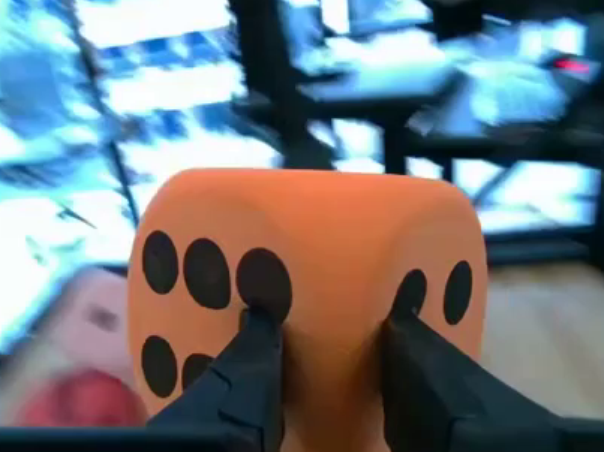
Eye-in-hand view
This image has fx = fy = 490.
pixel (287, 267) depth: 9.9 cm
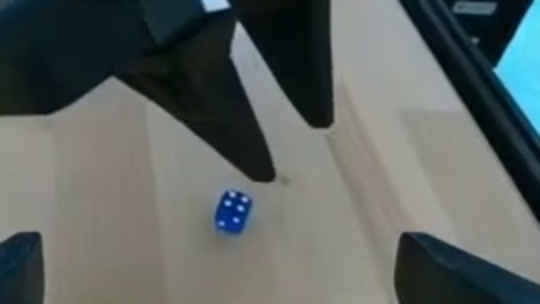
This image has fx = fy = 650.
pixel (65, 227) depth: 27.9 cm
